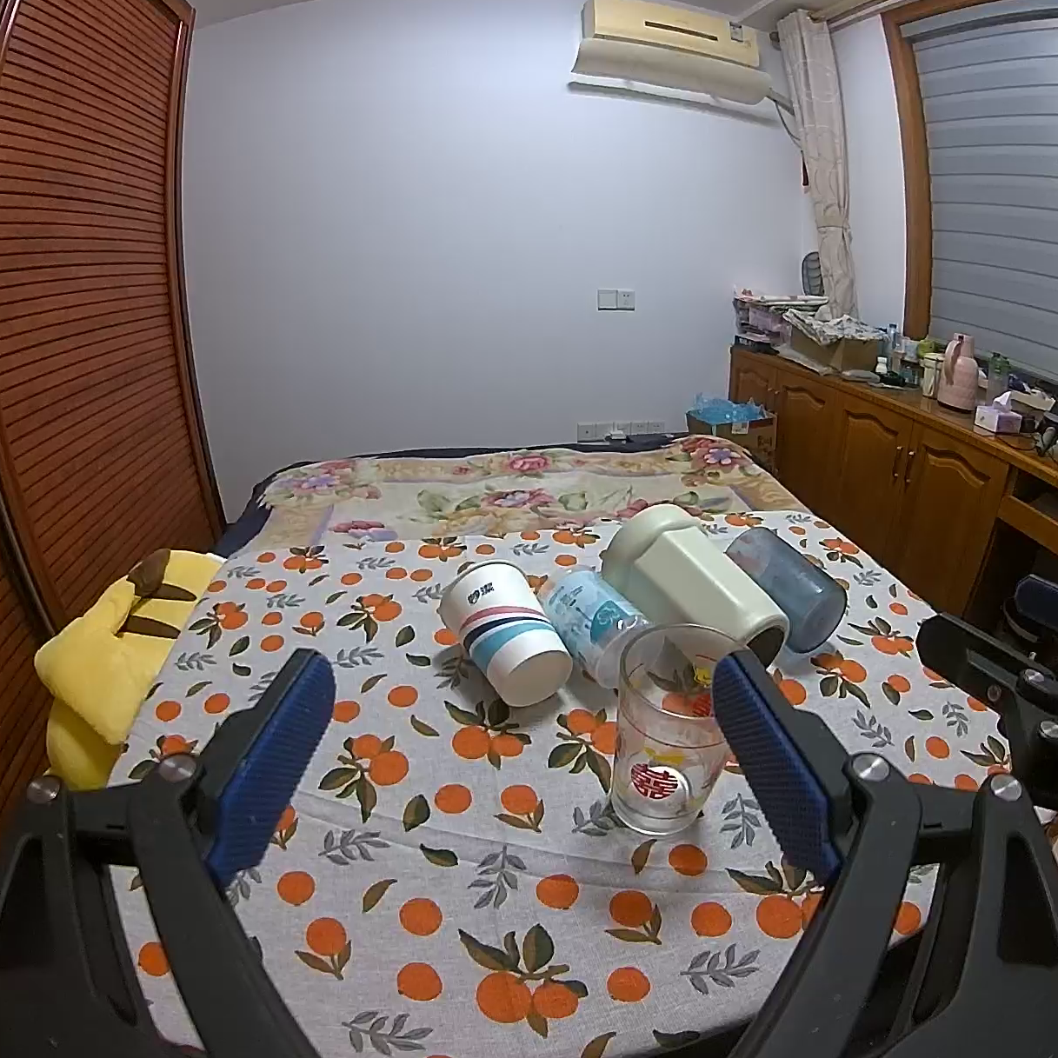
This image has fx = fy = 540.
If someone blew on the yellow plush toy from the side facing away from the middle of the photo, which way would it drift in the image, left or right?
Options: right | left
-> right
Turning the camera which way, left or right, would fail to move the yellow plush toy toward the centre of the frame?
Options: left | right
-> right
